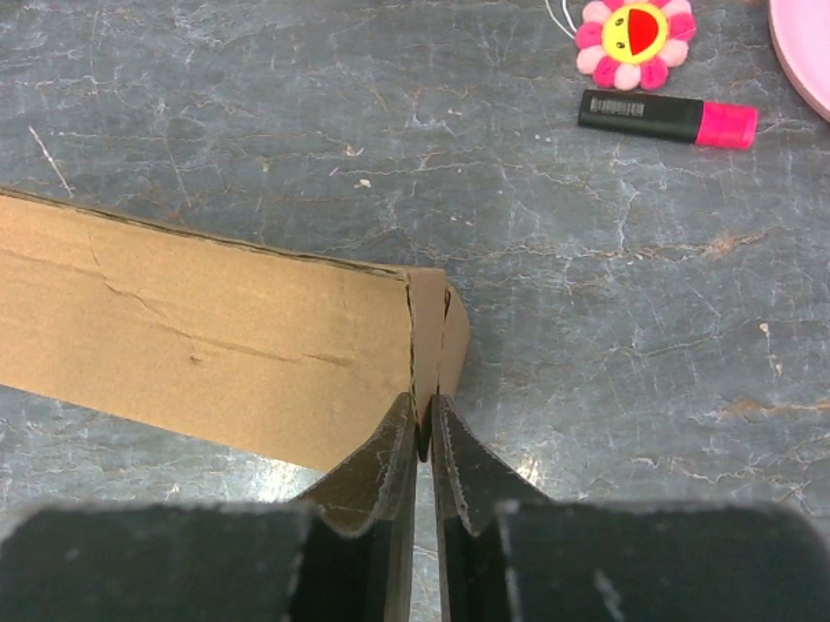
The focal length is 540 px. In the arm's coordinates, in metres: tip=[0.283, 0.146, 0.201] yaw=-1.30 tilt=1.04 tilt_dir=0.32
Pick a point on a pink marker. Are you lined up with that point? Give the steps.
Pink marker: at (683, 120)
Going straight down, the gripper lands at: (456, 415)
Offset right in the image ≈ 0.144 m
Offset up in the image ≈ 0.177 m
Image right, in the arm's axes = (cos(yaw), sin(yaw)) = (cos(-1.30), sin(-1.30)) = (0.267, -0.964)
Image up, in the arm's axes = (-sin(yaw), cos(yaw)) = (0.964, 0.267)
Move = offset right · image right + offset up · image up = 0.144 · (0.267, -0.964) + 0.177 · (0.964, 0.267) = (0.209, -0.092) m
New position = tip + move = (0.283, 0.146) + (0.209, -0.092) = (0.492, 0.054) m
Distance to move = √(0.209² + (-0.092)²) = 0.228 m
Lined up (within 0.02 m)? 0.228 ≥ 0.02, so no
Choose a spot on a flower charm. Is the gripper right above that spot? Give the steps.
Flower charm: at (631, 40)
Going straight down, the gripper lands at: (456, 415)
Offset right in the image ≈ 0.116 m
Offset up in the image ≈ 0.231 m
Image right, in the arm's axes = (cos(yaw), sin(yaw)) = (cos(-1.30), sin(-1.30)) = (0.267, -0.964)
Image up, in the arm's axes = (-sin(yaw), cos(yaw)) = (0.964, 0.267)
Move = offset right · image right + offset up · image up = 0.116 · (0.267, -0.964) + 0.231 · (0.964, 0.267) = (0.254, -0.050) m
New position = tip + move = (0.283, 0.146) + (0.254, -0.050) = (0.537, 0.096) m
Distance to move = √(0.254² + (-0.050)²) = 0.259 m
Lined up (within 0.02 m)? 0.259 ≥ 0.02, so no
